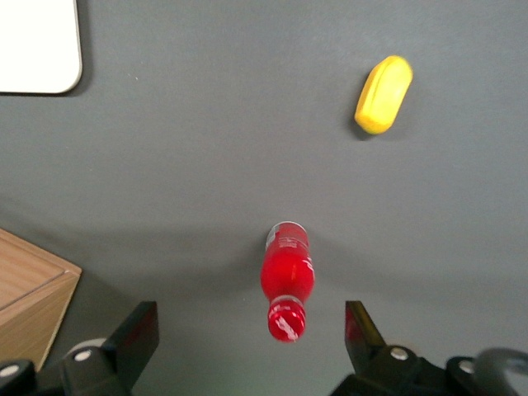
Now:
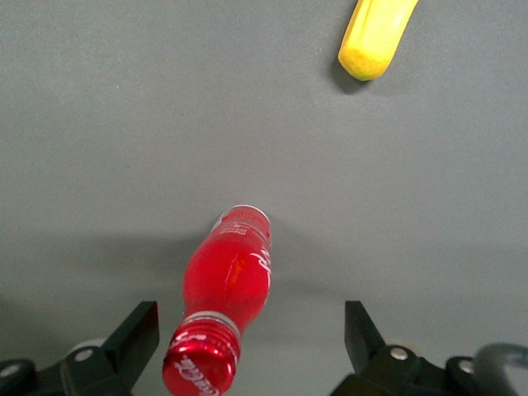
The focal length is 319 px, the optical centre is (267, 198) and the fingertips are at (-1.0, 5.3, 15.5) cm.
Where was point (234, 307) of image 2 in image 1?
[298, 292]
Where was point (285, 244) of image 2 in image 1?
[318, 248]
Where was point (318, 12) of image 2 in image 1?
[339, 84]
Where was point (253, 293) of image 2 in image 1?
[306, 284]
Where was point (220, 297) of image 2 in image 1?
[290, 287]
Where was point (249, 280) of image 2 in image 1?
[303, 276]
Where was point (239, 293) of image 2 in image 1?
[299, 284]
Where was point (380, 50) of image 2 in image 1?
[385, 118]
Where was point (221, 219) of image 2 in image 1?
[274, 233]
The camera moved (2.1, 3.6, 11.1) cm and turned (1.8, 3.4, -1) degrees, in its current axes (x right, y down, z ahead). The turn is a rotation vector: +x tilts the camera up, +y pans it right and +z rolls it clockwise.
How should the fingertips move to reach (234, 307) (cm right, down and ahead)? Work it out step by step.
In image 1: (298, 292)
Lens distortion: small
Without the rotation = (298, 292) rotated by (-1.8, -3.4, 1) degrees = (277, 303)
Shift in x = 277 - 234 = 43 px
Pixels from centre = 277 - 267 = 10 px
Depth = (focal length * move right - pixels from centre * move ahead) / shift = (319 * 2.1 - 10 * 11.1) / 43 = (669.9 - 111) / 43 = 558.9 / 43 = 13.0 cm
Right of the camera = (x - centre x) * depth / focal length = (234 - 267) * 13.0 / 319 = -1.3 cm
Down from the camera = (y - centre y) * depth / focal length = (307 - 198) * 13.0 / 319 = 4.4 cm
From the fingertips = (right, down, depth) - fingertips = (-1.3, 4.4, 13.0) - (-1.0, 5.3, 15.5) = (-0.3, -0.9, -2.5) cm
Would closing now pinch that exact spot? maybe
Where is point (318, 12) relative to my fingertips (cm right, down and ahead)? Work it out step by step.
In image 1: (339, 84)
Lens distortion: small
Without the rotation = (339, 84) rotated by (-1.8, -3.4, 1) degrees = (321, 98)
Shift in y = 98 - 12 = 86 px
Pixels from centre = 98 - 198 = -100 px
Depth = (focal length * move down - pixels from centre * move ahead) / shift = (319 * 3.6 - (-100) * 11.1) / 86 = (1148.4 - (-1110)) / 86 = 2258.4 / 86 = 26.3 cm
Right of the camera ≈ 4.3 cm
Down from the camera ≈ -15.5 cm
From the fingertips = (right, down, depth) - fingertips = (4.3, -15.5, 26.3) - (-1.0, 5.3, 15.5) = (5.3, -20.8, 10.8) cm
Would closing now pinch that exact spot? no
